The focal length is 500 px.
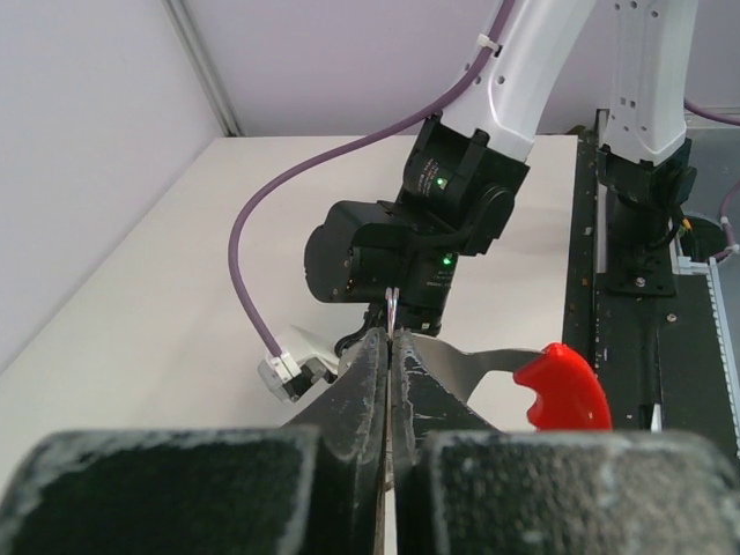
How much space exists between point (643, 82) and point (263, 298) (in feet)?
1.655

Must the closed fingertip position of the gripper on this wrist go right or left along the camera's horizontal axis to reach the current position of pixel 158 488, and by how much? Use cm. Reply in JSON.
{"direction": "left", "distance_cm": 2.0}

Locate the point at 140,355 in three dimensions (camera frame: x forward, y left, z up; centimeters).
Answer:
(65.7, 29.6, -10.1)

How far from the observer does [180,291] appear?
72.7 cm

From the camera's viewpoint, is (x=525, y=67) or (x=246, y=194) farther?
(x=246, y=194)

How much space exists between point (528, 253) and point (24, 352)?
27.62 inches

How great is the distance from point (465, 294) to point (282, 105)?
2.012ft

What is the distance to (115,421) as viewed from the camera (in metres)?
0.600

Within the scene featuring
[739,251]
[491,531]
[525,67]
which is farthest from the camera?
[739,251]

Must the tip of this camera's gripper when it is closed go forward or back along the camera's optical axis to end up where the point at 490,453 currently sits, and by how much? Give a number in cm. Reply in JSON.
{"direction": "back", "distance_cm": 11.7}

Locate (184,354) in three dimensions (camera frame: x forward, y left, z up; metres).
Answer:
(0.642, 0.234, -0.098)

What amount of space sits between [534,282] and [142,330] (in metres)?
0.523

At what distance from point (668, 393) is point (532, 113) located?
31.0 cm

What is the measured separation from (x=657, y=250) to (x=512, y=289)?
17.7 centimetres

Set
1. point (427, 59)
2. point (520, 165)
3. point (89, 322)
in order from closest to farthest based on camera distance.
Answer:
1. point (520, 165)
2. point (89, 322)
3. point (427, 59)

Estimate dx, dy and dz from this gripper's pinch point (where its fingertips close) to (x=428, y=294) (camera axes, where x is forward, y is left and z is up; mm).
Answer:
(229, -39, 6)

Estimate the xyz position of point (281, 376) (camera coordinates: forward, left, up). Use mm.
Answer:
(362, 63, -71)

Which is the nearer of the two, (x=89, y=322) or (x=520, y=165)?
(x=520, y=165)

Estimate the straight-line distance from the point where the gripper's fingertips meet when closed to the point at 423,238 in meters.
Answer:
0.206

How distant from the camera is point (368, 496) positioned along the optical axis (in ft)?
0.174

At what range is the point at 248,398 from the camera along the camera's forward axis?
57.2 cm

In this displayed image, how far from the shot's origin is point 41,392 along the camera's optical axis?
25.58 inches

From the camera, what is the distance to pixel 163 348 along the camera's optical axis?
657 mm

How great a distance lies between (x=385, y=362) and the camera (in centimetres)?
11.7

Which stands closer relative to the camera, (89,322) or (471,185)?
(471,185)

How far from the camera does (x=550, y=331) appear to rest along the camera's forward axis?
1.792ft

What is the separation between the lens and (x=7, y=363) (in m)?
0.698
